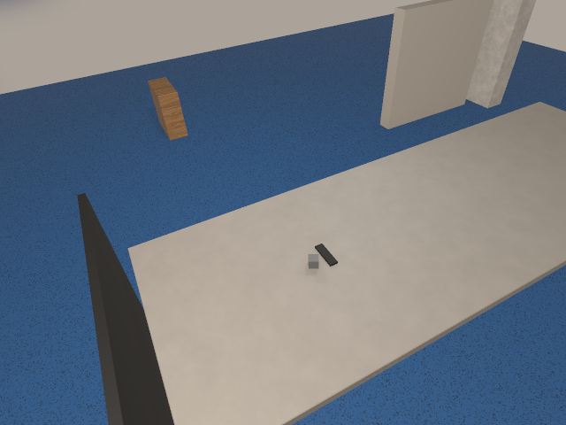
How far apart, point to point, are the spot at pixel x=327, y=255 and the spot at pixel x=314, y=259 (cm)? 5.8 cm
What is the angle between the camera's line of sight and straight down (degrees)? 50°
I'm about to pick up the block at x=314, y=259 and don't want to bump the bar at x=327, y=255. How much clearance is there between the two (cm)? 1.8 cm
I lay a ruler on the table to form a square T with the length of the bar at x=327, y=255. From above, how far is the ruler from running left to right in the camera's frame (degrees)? 25°
